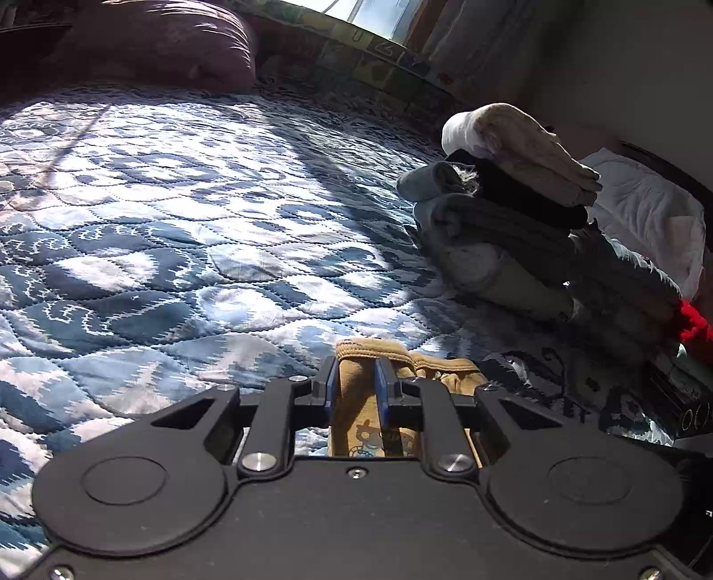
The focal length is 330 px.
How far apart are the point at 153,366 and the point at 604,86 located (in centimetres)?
192.7

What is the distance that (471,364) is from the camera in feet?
0.781

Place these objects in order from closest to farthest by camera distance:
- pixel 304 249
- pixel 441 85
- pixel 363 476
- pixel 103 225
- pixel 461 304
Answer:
pixel 363 476 < pixel 103 225 < pixel 304 249 < pixel 461 304 < pixel 441 85

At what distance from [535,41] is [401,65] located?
87.5 centimetres

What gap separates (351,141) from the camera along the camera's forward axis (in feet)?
2.692

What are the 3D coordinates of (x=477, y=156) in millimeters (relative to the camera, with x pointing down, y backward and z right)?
(-154, -354, 141)

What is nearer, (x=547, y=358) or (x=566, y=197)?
(x=547, y=358)

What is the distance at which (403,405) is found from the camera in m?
0.096

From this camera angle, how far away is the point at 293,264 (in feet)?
0.880

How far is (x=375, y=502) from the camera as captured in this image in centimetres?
5.1

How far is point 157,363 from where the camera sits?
0.148 meters

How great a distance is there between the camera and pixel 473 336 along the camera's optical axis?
300 millimetres

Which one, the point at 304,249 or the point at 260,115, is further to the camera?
the point at 260,115

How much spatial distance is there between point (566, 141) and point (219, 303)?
1.488m

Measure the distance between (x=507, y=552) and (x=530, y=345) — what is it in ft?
1.115

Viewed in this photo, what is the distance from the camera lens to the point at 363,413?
0.475ft

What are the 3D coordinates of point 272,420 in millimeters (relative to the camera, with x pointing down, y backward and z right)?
(33, -77, -21)

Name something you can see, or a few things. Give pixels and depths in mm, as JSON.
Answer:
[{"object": "blue-and-white quilt", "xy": [200, 232], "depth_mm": 251}, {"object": "purple pillow", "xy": [169, 44], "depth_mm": 631}]
